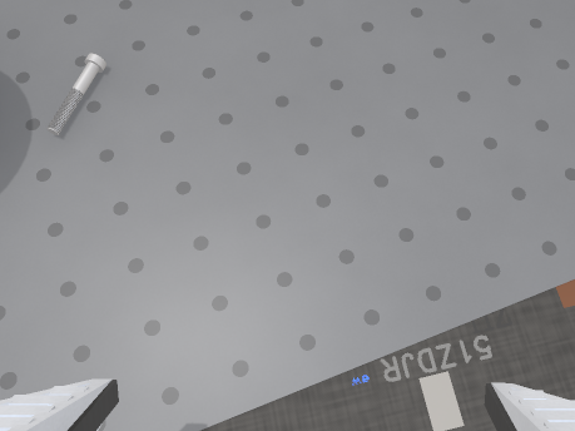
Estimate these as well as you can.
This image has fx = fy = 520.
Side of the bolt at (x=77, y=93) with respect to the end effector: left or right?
left
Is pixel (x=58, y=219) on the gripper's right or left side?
left
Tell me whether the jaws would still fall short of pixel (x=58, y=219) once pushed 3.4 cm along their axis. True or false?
True
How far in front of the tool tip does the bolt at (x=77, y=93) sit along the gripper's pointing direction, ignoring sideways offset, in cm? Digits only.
10.1
